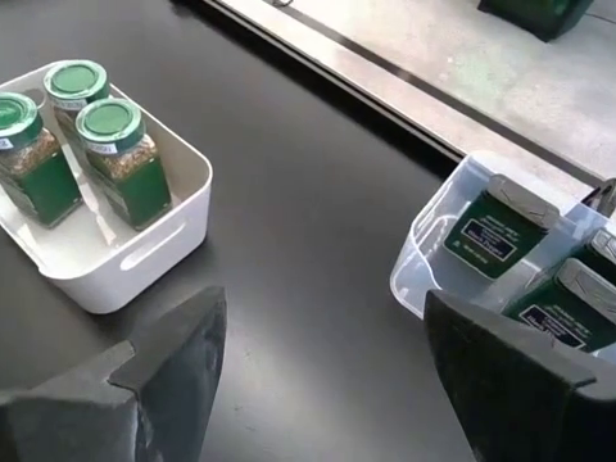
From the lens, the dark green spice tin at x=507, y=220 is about 12.9 inches away.
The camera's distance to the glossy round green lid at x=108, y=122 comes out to 11.5 inches.
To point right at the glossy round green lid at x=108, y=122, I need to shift 5.4 inches left and 1.0 inches up.
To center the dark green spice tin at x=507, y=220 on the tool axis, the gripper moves 6.4 inches right and 2.0 inches down.
